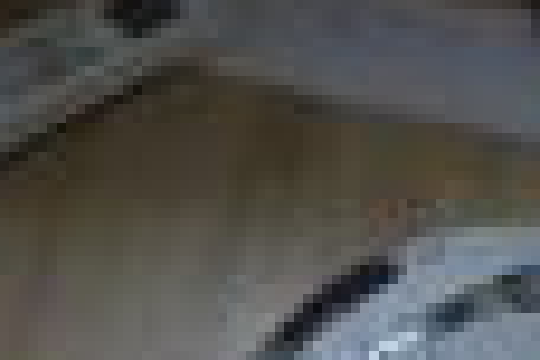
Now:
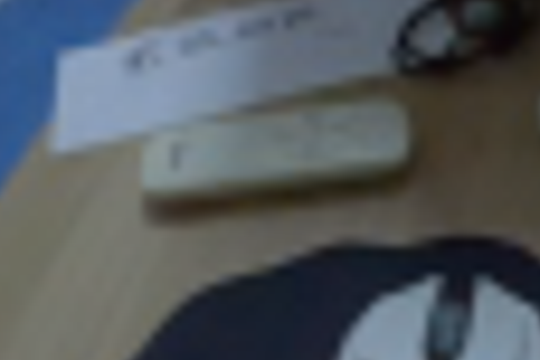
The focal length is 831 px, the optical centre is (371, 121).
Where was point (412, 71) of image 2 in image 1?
out of view
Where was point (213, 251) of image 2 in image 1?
out of view
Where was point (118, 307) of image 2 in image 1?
out of view
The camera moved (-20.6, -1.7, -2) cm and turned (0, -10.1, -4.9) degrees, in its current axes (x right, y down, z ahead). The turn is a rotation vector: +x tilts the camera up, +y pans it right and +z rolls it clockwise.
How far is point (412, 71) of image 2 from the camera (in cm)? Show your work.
Match in image 1: out of view, so can't triangulate
Estimated depth ≈ 40.7 cm
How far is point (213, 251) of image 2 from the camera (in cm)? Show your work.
Match in image 1: out of view, so can't triangulate
Estimated depth ≈ 33.5 cm
